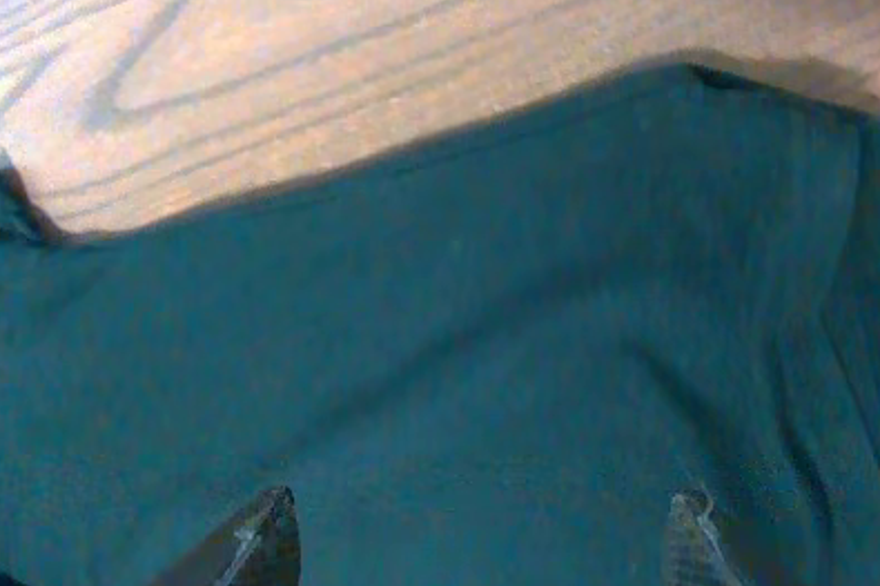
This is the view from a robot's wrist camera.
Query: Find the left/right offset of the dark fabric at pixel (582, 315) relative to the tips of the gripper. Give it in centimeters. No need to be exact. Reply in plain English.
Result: Something like 3 cm to the right.
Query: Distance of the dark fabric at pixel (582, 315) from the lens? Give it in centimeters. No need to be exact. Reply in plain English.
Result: Looks like 26 cm.
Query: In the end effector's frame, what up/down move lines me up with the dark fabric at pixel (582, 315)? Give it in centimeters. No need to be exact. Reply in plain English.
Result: Move the gripper 5 cm down.
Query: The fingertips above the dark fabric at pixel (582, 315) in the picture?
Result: No.
